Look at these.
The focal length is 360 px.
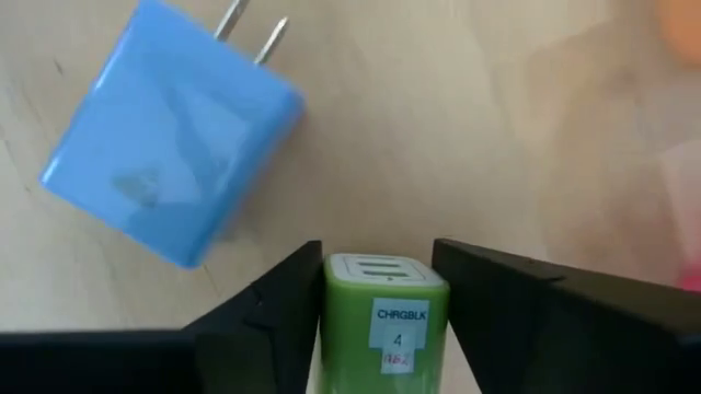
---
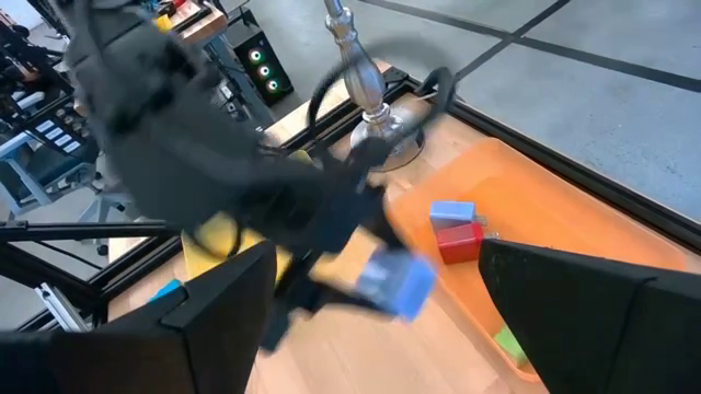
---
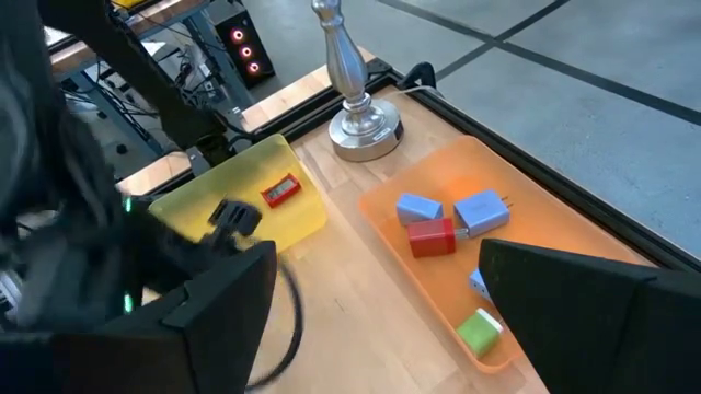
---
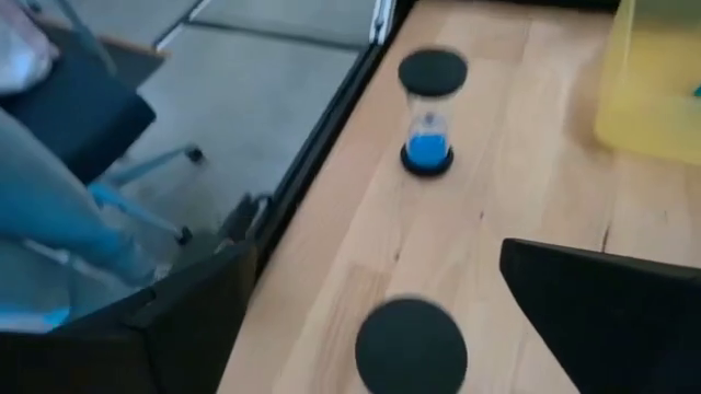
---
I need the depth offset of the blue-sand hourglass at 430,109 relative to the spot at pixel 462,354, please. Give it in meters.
0.123
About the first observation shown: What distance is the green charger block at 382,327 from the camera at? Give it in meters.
0.082
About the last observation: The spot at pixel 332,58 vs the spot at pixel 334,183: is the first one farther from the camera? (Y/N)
Y
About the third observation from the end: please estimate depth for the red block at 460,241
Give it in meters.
0.428
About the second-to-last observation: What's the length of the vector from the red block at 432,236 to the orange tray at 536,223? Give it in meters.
0.135
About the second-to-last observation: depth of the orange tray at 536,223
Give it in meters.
0.442
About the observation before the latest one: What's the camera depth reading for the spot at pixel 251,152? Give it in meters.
0.624
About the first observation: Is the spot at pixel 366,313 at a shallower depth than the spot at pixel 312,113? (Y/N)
Y
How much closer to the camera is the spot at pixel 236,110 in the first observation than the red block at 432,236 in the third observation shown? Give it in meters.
0.347
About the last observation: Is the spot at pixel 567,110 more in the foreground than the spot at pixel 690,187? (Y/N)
N
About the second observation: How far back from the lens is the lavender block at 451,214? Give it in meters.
0.455
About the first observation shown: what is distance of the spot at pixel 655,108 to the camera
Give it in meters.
0.122
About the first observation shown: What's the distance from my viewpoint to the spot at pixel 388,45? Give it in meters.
0.115
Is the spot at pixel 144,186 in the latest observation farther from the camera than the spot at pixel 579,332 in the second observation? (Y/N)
Y
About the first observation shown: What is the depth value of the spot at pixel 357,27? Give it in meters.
0.114
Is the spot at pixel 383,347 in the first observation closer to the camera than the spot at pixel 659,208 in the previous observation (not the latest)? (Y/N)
Y
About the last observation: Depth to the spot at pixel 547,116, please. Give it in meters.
0.327
